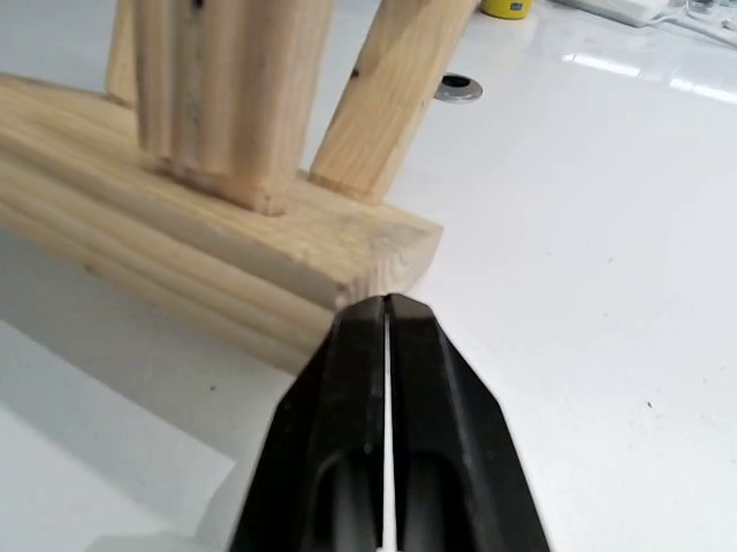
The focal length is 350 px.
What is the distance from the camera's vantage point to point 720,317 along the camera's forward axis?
18.0cm

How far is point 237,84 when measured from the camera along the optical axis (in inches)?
3.95

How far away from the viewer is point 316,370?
70mm

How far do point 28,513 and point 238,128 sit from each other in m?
0.151

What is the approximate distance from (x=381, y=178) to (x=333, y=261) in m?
0.084

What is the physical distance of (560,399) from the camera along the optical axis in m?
0.150

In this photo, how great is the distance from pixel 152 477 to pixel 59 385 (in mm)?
62

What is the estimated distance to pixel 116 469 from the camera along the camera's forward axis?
0.423 ft

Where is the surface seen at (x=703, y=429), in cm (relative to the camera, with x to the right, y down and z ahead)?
(13.9, 5.8, 14.5)

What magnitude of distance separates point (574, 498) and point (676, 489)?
4.1 centimetres

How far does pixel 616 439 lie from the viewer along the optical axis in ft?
0.465

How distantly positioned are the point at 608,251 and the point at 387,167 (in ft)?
0.463

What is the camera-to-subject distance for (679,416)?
14.8 centimetres

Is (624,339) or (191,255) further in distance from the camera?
(624,339)

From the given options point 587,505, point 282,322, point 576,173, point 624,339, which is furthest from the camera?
point 576,173

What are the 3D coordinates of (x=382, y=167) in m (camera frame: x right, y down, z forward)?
(0.005, -0.059, 0.164)

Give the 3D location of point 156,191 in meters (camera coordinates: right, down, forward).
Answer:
(-0.063, -0.030, 0.102)

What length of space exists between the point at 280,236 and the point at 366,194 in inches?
3.10

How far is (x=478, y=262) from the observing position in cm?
19.1

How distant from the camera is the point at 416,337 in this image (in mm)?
72

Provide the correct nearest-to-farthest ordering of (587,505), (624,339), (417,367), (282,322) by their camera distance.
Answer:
(417,367)
(282,322)
(587,505)
(624,339)

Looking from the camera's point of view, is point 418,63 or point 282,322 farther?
point 418,63

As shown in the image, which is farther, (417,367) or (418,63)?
(418,63)
